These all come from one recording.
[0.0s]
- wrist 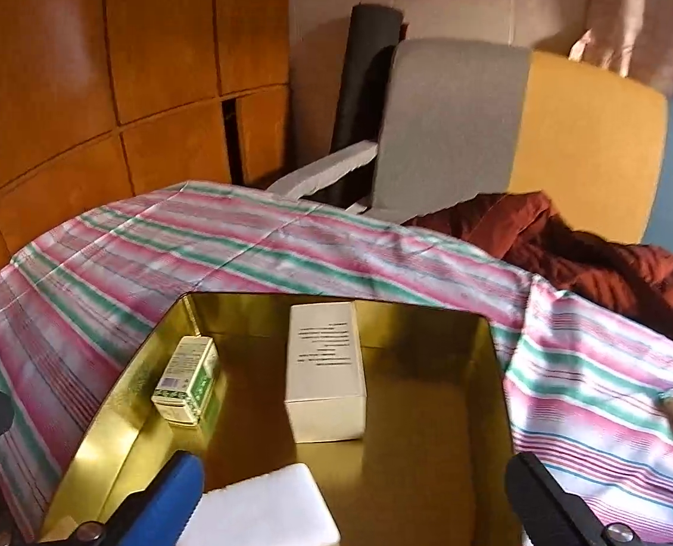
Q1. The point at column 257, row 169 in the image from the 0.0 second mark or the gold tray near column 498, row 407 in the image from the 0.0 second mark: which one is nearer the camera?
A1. the gold tray near column 498, row 407 in the image from the 0.0 second mark

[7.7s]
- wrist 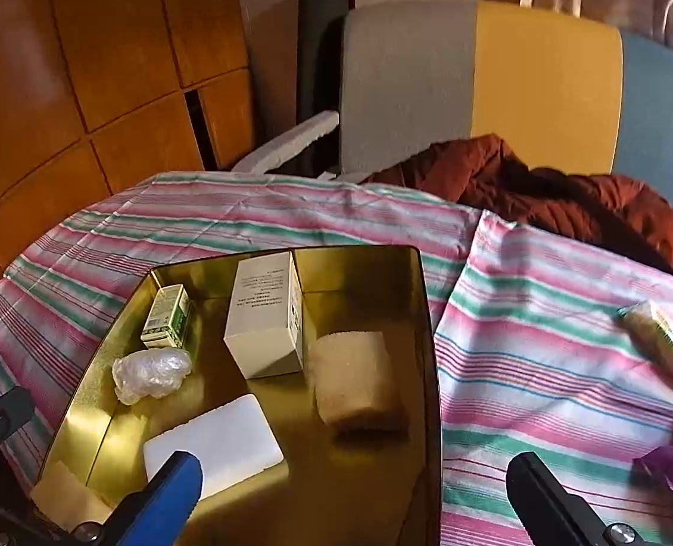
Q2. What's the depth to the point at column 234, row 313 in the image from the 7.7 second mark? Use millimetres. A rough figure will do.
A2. 275 millimetres

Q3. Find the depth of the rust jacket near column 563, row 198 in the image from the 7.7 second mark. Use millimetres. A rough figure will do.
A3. 488 millimetres

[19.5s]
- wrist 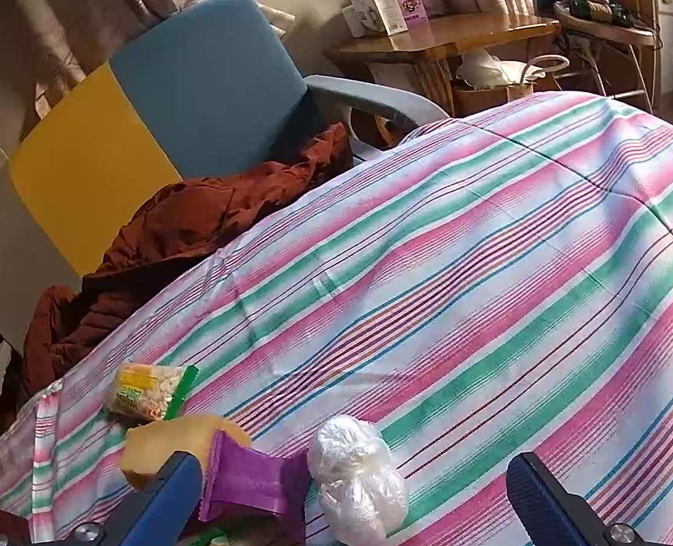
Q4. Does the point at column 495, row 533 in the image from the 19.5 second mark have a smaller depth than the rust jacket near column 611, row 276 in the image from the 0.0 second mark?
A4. yep

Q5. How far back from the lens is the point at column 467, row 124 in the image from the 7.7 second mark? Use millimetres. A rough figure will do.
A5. 863 millimetres

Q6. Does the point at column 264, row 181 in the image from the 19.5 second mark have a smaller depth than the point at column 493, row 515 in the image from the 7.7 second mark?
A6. nope

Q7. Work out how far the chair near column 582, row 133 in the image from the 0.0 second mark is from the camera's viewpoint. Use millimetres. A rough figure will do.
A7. 713 millimetres

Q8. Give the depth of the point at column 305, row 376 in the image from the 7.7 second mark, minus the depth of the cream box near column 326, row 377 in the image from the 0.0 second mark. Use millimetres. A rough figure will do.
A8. 52 millimetres

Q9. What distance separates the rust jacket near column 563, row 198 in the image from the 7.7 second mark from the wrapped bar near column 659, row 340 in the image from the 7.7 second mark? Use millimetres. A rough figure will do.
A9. 302 millimetres

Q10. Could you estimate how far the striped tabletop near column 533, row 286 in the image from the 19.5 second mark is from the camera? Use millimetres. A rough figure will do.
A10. 226 millimetres

